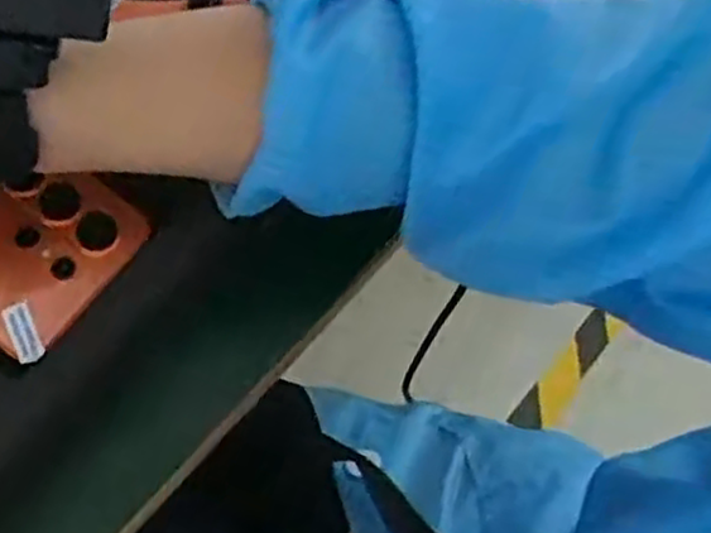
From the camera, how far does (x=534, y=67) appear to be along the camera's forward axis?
0.308 m

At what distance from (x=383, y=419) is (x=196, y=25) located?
319mm

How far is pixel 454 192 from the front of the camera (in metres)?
0.308

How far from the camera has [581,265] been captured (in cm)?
31.2

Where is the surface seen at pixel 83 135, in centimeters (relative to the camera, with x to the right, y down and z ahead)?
(-9.3, -4.5, 26.9)

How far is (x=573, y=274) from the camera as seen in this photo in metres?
0.315

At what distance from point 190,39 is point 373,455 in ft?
0.982

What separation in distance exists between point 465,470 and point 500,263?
0.206 meters

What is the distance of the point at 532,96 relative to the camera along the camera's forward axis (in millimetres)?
303

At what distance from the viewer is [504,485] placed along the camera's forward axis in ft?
1.560

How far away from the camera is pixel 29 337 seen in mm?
300

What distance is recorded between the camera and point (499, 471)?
1.588 feet

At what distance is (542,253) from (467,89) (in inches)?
2.50

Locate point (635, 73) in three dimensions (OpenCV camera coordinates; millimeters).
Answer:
(91, -65, 304)

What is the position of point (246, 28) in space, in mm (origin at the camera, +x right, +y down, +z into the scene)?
(-40, -87, 298)

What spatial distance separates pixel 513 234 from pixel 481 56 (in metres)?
0.064

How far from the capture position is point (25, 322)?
0.992ft
